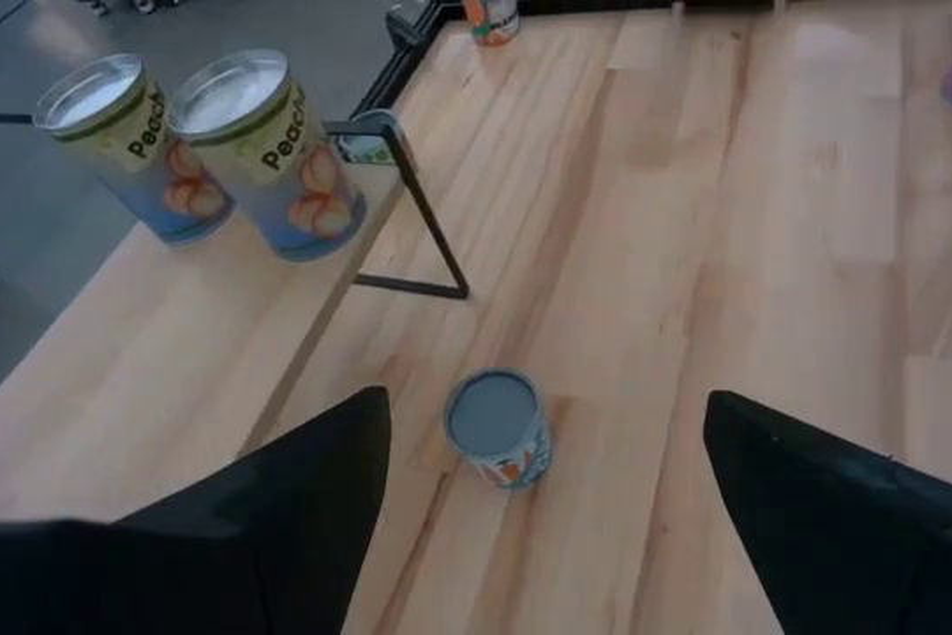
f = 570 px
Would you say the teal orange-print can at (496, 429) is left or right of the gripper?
With respect to the fingers, the teal orange-print can at (496, 429) is located on the left.
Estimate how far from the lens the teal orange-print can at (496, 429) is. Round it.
The estimated depth of the teal orange-print can at (496, 429) from the camera is 36 cm.
